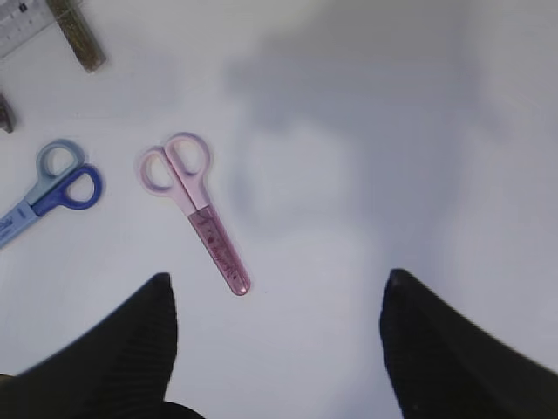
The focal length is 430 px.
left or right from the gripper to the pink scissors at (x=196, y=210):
left
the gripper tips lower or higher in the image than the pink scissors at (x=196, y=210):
lower
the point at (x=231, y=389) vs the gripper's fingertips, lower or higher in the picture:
lower
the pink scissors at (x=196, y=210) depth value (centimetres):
30.6
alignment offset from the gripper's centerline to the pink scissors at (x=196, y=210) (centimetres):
5.4 to the left, 6.5 down
